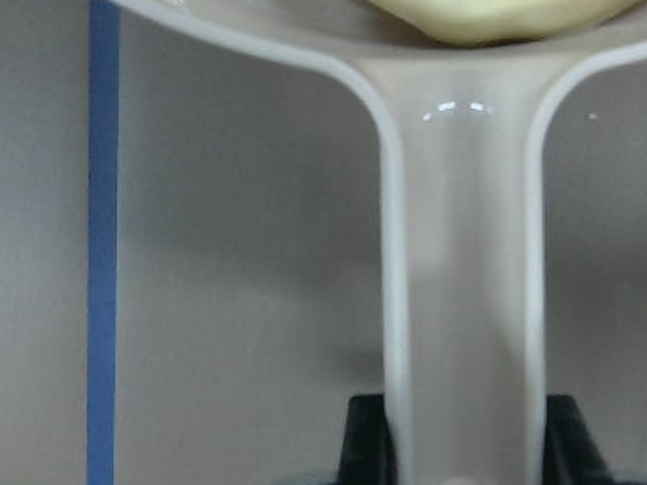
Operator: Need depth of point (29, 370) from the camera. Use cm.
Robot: 28.5cm
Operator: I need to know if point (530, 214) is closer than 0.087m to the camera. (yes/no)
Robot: No
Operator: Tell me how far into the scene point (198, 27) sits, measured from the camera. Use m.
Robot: 0.148m
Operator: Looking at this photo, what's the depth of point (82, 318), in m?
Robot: 0.280m
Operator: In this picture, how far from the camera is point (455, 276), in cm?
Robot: 14.7cm
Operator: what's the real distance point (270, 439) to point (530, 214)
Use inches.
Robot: 6.4in
